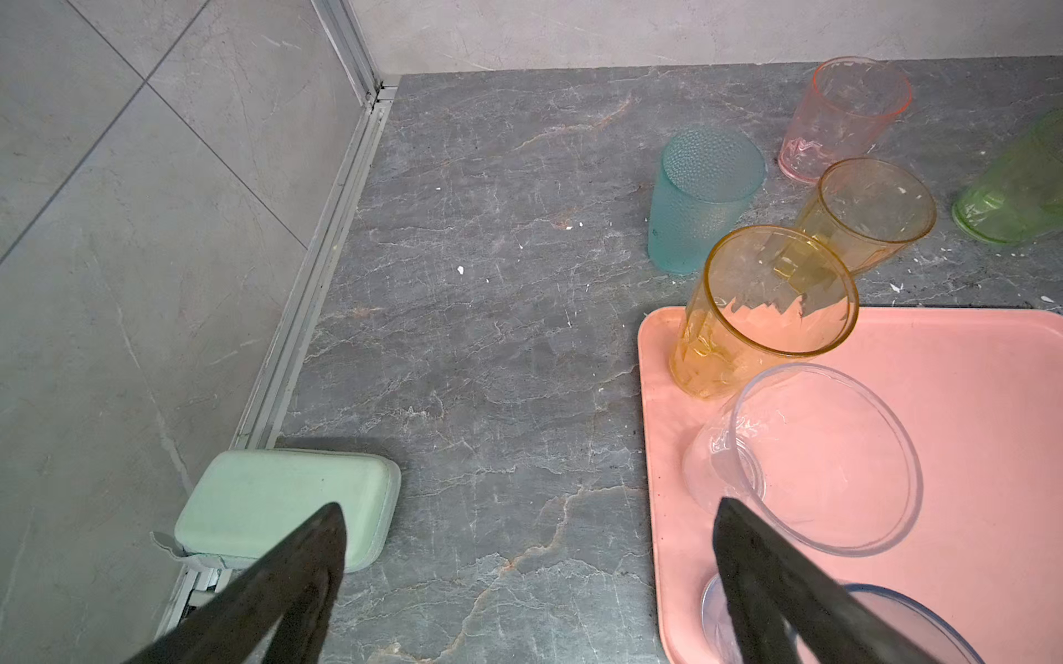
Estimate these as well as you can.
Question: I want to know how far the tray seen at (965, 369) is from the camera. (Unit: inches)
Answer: about 12.6 inches

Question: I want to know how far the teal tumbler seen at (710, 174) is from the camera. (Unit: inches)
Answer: about 11.7 inches

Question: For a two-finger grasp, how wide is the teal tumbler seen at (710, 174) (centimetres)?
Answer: about 7.1 centimetres

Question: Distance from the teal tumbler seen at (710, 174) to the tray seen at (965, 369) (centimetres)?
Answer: about 27.7 centimetres

